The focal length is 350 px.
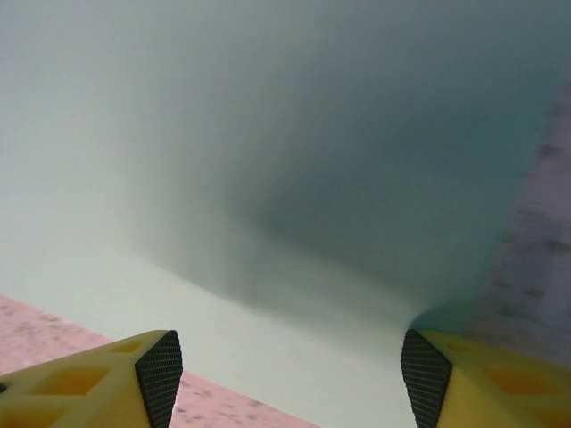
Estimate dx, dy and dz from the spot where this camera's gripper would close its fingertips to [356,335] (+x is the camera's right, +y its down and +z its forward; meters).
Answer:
(0.018, -0.002, 0.004)

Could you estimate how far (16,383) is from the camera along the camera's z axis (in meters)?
0.063

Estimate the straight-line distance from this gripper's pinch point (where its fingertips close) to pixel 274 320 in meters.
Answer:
0.014

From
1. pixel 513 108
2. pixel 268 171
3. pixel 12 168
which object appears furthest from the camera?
pixel 12 168

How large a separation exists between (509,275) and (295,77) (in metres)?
0.067

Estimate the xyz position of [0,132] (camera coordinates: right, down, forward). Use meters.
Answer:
(-0.099, -0.030, 0.120)

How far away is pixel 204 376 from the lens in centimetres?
12.3

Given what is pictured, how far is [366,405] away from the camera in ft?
0.340

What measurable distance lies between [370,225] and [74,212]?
0.100 m

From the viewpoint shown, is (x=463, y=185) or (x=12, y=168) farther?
(x=12, y=168)

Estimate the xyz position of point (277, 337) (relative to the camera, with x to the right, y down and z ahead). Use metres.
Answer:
(-0.003, 0.037, 0.107)

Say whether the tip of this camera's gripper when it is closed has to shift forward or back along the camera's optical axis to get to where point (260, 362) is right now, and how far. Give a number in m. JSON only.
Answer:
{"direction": "forward", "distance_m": 0.020}

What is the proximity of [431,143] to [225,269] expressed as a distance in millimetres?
66

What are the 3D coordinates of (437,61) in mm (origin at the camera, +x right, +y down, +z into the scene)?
(31, -32, 71)

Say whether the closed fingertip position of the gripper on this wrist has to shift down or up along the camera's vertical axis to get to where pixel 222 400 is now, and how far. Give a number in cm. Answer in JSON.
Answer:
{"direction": "down", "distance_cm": 3.1}

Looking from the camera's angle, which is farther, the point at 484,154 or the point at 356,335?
the point at 356,335

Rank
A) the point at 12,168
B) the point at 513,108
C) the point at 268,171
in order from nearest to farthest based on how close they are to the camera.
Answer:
1. the point at 513,108
2. the point at 268,171
3. the point at 12,168

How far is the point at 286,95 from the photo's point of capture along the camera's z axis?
0.083m

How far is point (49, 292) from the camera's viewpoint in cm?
13.9

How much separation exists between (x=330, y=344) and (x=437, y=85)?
7.3 cm

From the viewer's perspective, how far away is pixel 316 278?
9.6 cm

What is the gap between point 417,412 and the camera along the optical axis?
83 millimetres

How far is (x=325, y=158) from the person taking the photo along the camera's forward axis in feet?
0.278

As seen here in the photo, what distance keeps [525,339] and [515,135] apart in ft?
0.159

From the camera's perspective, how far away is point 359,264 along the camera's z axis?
0.090m

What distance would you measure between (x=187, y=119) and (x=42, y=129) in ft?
0.186

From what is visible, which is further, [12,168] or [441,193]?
[12,168]
